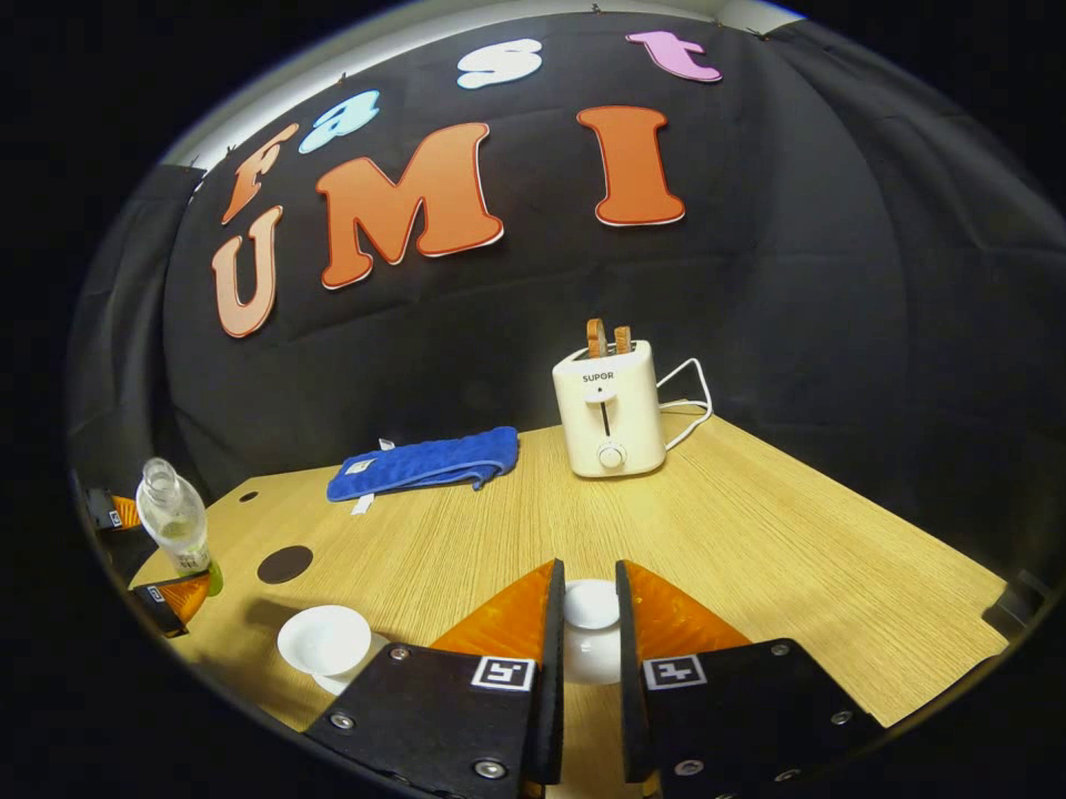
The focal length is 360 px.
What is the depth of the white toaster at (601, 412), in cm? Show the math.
True size ≈ 11.8 cm
Edge pixels: (561, 419), (658, 404)
Size in the image = √((658 − 561)² + (419 − 404)²) = 98 px
Distance from the camera = focal length × true size ÷ size in the image = 360 × 11.8 ÷ 98 = 43.3 cm
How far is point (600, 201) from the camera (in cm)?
51.7
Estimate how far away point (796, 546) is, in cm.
23.2
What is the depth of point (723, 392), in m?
0.693
